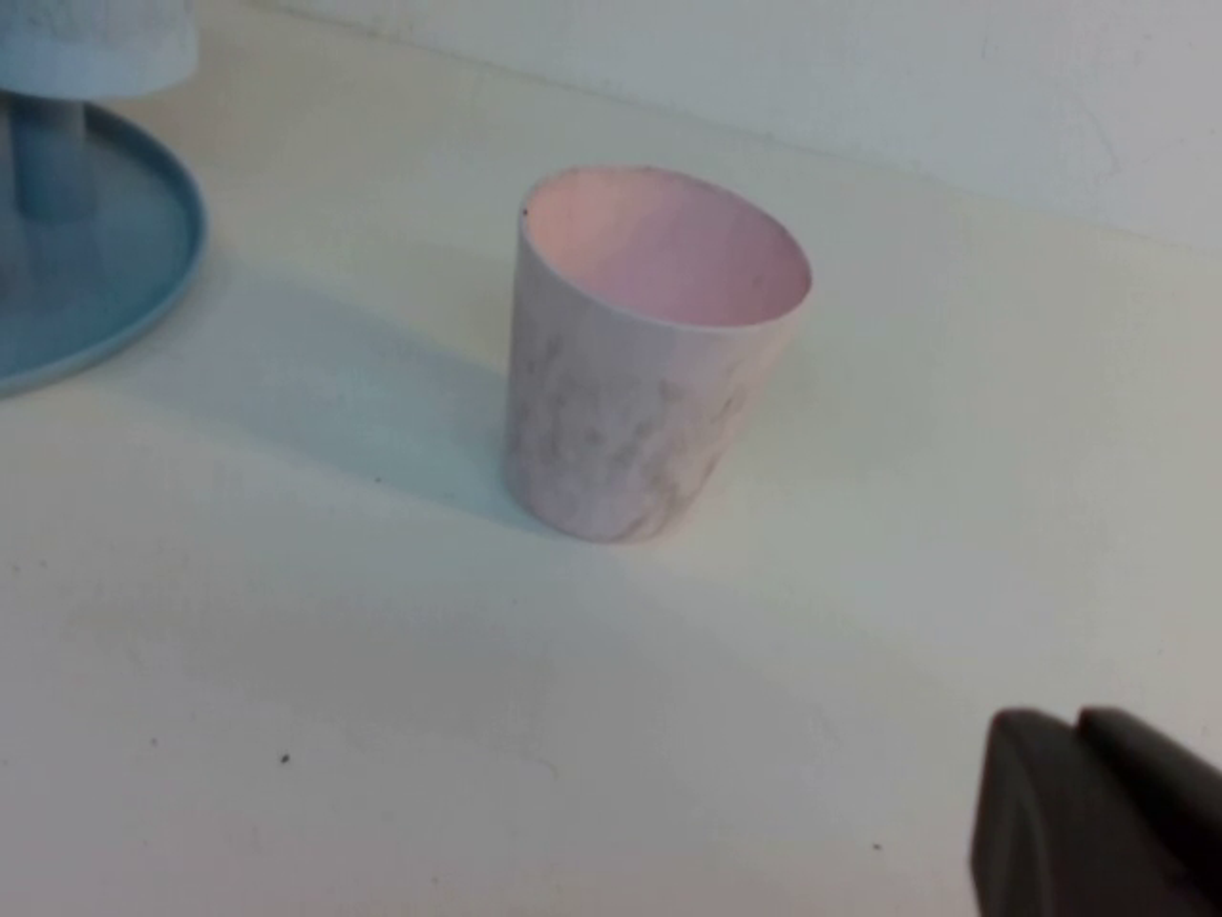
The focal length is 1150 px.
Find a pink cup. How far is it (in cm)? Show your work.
Pixel: (659, 291)
Endpoints: (647, 538), (670, 172)
Size in pixels = sqrt((670 - 647)**2 + (538 - 172)**2) = 367 px
Real size ~ 10.5 cm
Depth = focal length * real size / size in pixels = 1150 * 10.5 / 367 = 32.9 cm
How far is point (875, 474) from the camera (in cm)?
40.1
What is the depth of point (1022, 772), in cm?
10.4
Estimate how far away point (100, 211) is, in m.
0.391
